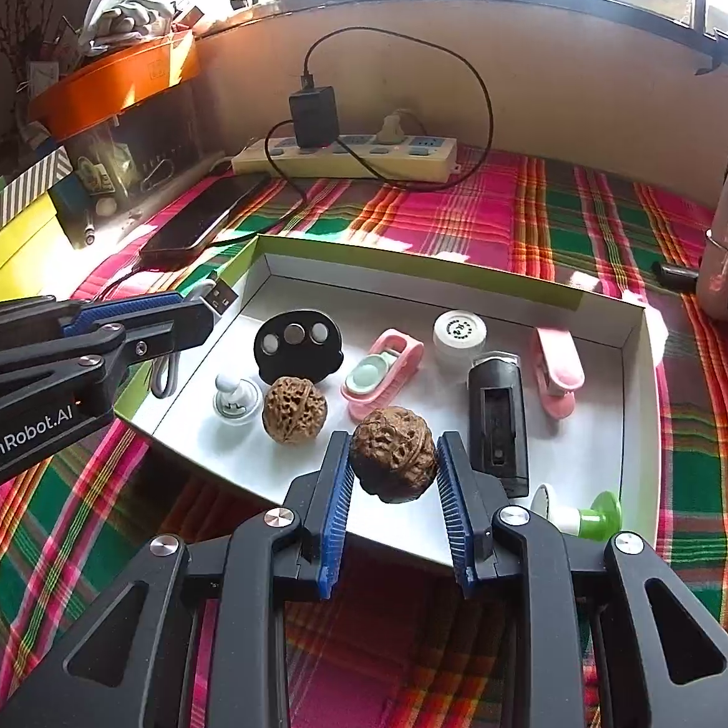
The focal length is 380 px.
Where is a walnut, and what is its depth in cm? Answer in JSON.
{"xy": [392, 453], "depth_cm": 10.3}
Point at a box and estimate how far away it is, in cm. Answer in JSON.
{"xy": [370, 291], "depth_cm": 23.7}
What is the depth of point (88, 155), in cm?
35.3
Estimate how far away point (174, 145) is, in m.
0.43
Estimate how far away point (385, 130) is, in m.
0.36
